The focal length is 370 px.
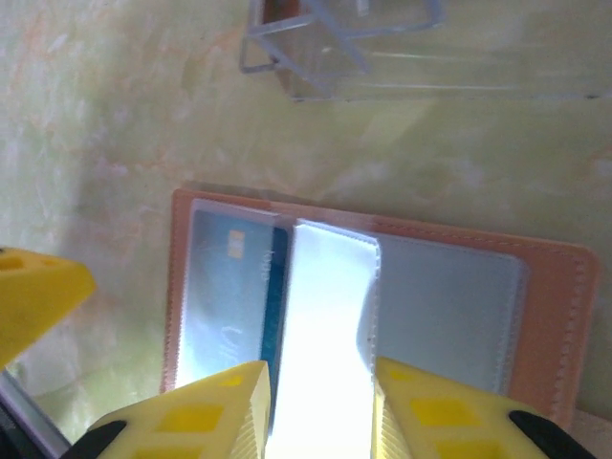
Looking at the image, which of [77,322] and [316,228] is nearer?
[316,228]

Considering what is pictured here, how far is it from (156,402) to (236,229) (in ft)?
0.28

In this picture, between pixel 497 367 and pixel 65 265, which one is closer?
pixel 497 367

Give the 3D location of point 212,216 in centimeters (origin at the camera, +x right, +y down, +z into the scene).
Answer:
(-4.0, -0.6, 15.6)

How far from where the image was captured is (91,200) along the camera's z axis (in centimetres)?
23.3

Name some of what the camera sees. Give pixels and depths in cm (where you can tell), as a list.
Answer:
- clear tray (334,48)
- blue VIP credit card (277,286): 13.7 cm
- tan card holder (551,315): 9.4 cm

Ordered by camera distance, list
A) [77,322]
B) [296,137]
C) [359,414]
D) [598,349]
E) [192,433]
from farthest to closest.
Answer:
[77,322], [296,137], [359,414], [598,349], [192,433]

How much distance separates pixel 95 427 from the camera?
6.3 cm

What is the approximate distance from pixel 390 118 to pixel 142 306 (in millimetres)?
162

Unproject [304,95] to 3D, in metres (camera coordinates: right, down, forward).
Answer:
(-0.002, -0.050, 0.139)

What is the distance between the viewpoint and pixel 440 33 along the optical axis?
11.1cm

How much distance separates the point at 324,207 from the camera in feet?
0.44

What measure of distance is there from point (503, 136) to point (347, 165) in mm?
49

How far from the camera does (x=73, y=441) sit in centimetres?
25.3

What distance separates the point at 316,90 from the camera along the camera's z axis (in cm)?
13.6

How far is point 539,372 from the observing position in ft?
0.32

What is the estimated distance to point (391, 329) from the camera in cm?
11.5

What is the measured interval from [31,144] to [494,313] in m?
0.34
